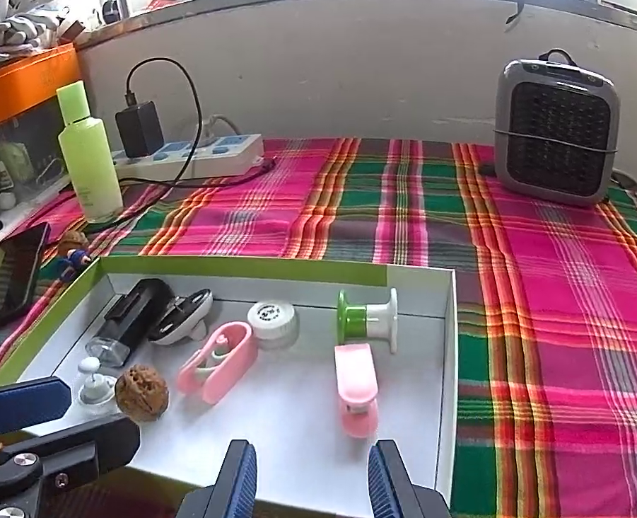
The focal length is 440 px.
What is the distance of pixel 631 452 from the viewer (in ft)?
0.51

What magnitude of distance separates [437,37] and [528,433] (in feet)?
1.71

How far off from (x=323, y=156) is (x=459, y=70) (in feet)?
0.79

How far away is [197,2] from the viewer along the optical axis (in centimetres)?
55.4

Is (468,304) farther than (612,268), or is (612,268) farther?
(612,268)

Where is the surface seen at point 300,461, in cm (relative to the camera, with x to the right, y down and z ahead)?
(-0.8, 8.9, 17.8)

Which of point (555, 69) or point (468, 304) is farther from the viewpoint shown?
point (555, 69)

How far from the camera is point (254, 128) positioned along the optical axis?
0.64 metres

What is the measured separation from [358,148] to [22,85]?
47.0 cm

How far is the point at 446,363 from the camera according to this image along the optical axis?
0.683ft

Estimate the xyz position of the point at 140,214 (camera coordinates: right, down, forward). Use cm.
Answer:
(-18.1, -5.2, 42.1)

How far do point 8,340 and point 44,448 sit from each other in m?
0.24

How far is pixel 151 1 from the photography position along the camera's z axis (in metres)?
0.60

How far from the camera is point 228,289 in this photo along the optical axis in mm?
273

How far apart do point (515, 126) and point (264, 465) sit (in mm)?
345

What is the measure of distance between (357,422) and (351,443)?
0.038ft

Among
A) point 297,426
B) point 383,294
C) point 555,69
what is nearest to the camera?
point 297,426

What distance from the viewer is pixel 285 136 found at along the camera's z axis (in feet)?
2.10

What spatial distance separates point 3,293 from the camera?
1.036 ft

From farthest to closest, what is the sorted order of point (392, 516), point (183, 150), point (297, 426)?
point (183, 150), point (297, 426), point (392, 516)

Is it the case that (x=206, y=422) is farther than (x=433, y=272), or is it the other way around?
(x=433, y=272)

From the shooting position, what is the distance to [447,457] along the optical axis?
0.475ft

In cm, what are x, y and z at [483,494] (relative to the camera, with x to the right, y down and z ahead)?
(7.1, 9.6, 15.5)
